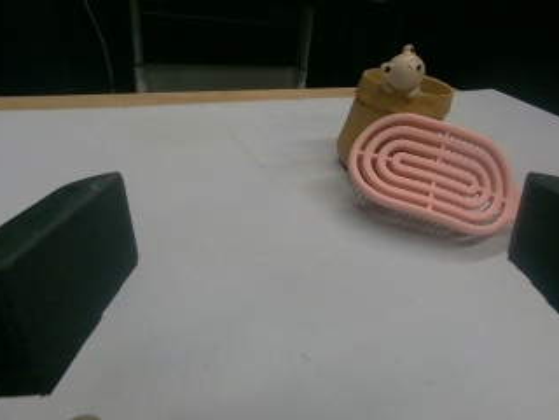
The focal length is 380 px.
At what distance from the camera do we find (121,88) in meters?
1.579

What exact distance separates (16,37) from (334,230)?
1.577m

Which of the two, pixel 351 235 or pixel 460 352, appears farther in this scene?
pixel 351 235

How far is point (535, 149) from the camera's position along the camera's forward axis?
0.434 meters

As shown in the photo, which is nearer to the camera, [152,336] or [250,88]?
[152,336]

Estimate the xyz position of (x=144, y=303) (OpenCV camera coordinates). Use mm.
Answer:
(-65, 45, 186)

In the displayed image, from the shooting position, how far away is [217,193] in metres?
0.277

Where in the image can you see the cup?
[369, 114]

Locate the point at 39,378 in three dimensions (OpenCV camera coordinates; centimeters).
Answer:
(-3.8, 2.7, 6.3)

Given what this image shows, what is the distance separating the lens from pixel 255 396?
0.503ft

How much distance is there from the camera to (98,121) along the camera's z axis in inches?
13.96

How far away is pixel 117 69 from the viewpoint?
153.7 cm

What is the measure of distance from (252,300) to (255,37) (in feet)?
5.711

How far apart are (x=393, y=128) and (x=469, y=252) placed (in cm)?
9.9

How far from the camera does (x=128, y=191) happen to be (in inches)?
10.41

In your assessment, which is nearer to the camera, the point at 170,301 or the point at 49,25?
the point at 170,301

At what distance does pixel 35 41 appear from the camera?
136.1 cm

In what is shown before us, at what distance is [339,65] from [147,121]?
1734 millimetres
